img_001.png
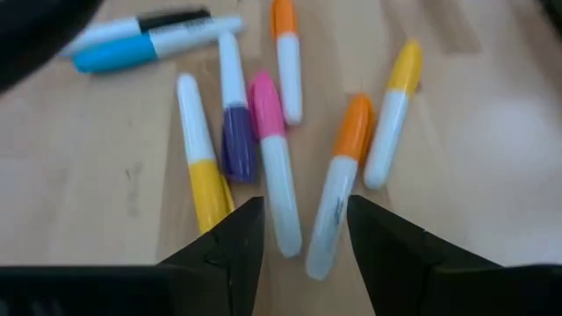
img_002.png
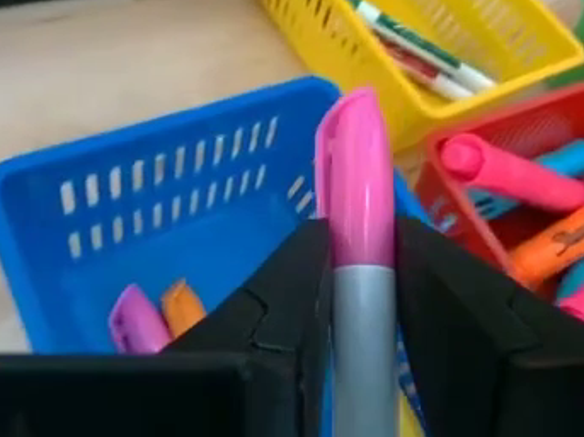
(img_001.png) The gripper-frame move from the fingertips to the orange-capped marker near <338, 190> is 0.5 inches right, 0.1 inches up and 0.5 inches forward.
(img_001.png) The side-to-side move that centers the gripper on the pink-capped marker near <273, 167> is 0.6 inches left.
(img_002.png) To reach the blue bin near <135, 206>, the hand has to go left.
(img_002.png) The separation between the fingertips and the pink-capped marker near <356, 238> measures 0.5 inches.
